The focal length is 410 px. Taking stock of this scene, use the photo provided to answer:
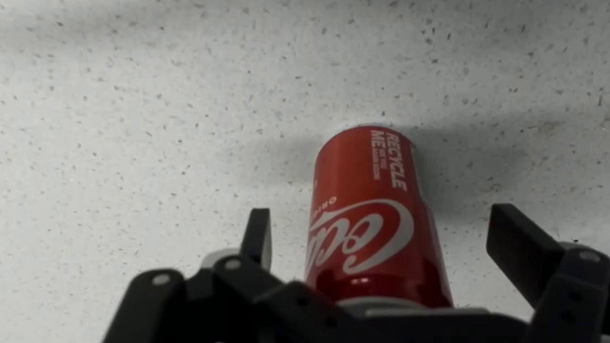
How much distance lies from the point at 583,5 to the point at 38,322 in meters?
0.453

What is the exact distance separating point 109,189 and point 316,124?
0.139m

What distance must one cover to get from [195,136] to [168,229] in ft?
0.273

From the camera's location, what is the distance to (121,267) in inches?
11.86

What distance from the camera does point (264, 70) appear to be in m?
0.194

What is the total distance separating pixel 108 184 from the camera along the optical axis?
0.248 m

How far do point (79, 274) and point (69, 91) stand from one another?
0.167 meters

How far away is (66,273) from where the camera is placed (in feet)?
1.024

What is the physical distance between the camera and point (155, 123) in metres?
0.217

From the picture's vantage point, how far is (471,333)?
8.7 cm

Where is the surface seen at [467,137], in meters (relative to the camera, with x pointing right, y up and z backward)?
(0.083, 0.018, -0.208)

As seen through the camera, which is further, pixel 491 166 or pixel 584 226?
pixel 584 226

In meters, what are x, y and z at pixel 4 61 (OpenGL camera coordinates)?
(-0.149, 0.054, -0.201)

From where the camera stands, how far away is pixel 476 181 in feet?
0.742

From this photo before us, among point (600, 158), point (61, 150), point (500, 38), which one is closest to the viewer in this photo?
point (500, 38)

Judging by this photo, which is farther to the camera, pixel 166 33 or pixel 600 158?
pixel 600 158

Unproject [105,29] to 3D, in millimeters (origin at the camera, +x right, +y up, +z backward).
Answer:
(-92, 65, -187)

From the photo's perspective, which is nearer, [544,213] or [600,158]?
[600,158]

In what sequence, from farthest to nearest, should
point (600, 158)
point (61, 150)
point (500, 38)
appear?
point (61, 150) > point (600, 158) > point (500, 38)

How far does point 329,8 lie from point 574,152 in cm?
14.6

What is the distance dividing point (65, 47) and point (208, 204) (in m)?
0.113

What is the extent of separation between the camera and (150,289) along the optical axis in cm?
10.2

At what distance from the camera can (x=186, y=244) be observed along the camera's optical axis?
0.915 feet
